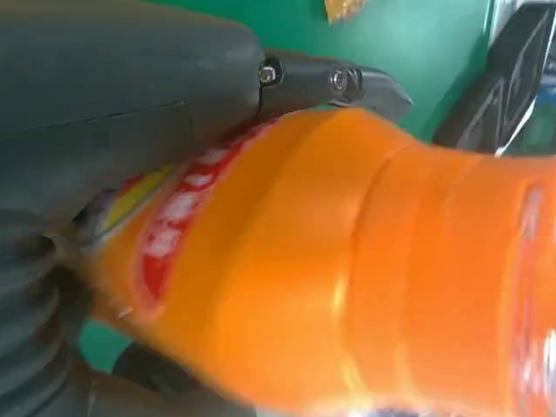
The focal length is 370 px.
(1) the depth at the spot at (371, 57)?
A) 41.7 centimetres
B) 78.6 centimetres
Solution: A)
(2) Along the viewing direction, how far away is the spot at (497, 126)?
A) 106.1 centimetres
B) 73.8 centimetres
C) 152.5 centimetres
Solution: B)
(3) Check whether the spot at (272, 33) lies at a greater depth than the spot at (435, 123).
A) No
B) Yes
Solution: A)
